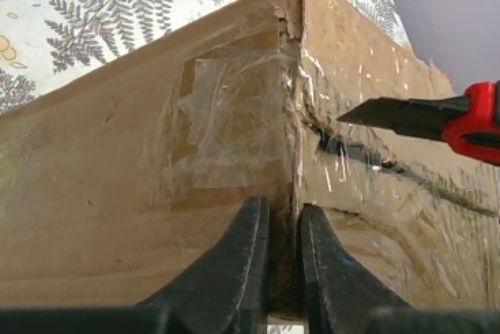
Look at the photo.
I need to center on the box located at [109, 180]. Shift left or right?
Pretty sure it's left.
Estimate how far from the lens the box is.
19.0 cm.
